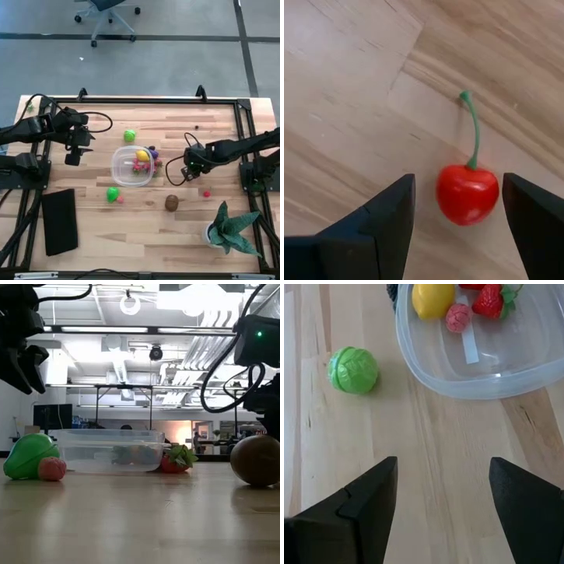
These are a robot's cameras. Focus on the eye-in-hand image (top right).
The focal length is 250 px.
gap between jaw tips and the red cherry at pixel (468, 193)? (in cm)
Around 0.5 centimeters, I'd say.

